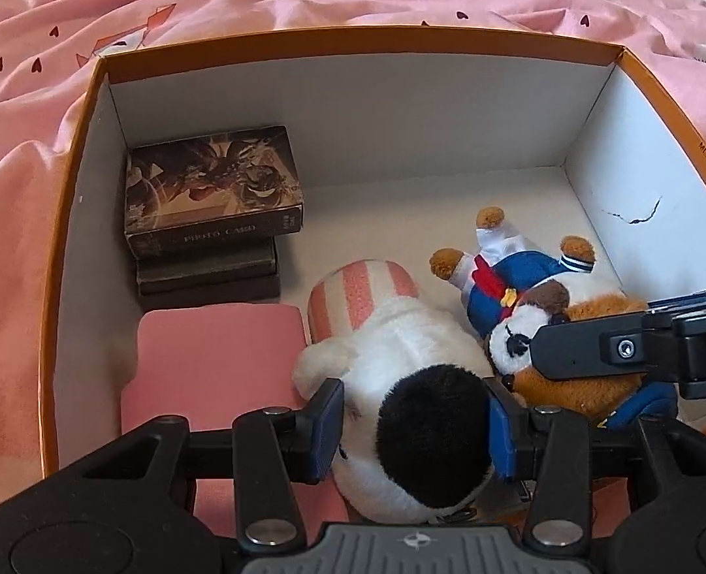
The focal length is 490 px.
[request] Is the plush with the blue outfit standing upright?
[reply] No, it's lying down.
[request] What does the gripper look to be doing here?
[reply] It seems to be picking up or placing a black and white plush toy in a box.
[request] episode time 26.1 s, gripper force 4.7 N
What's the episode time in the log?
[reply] 26.1 s
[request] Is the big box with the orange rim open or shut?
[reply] Open.
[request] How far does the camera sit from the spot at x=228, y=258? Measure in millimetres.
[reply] 218
